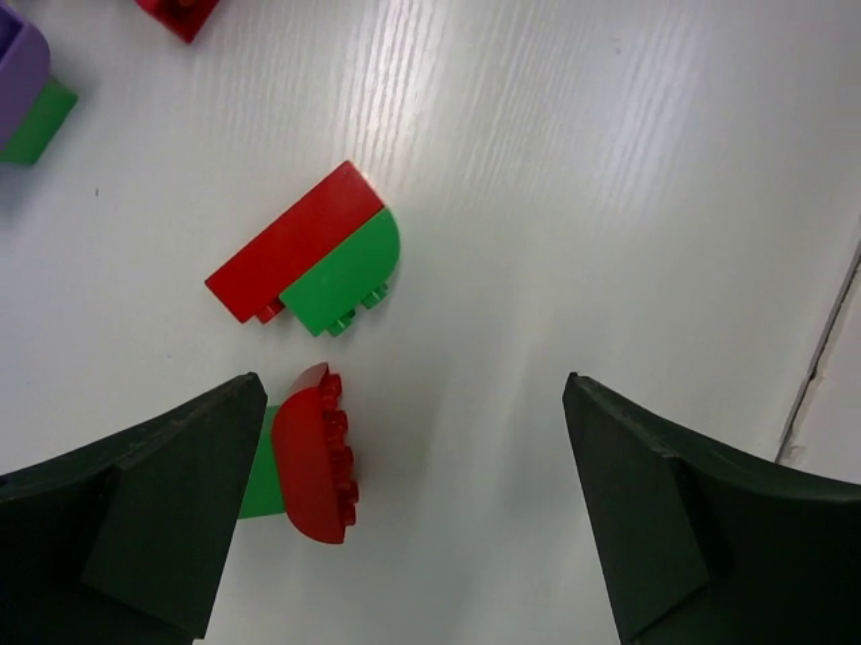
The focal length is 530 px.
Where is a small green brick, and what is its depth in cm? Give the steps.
Position in the image: (51, 106)
Endpoints: (14, 162), (65, 87)
Size in the image = sqrt((65 - 14)^2 + (162 - 87)^2) = 91 px
True size: about 3.3 cm
Depth = focal length * true size / size in the image = 530 * 3.3 / 91 = 19.2 cm
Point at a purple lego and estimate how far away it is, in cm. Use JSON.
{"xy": [24, 54], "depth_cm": 15.6}
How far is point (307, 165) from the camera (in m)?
0.198
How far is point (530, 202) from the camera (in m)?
0.205
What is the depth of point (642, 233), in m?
0.210
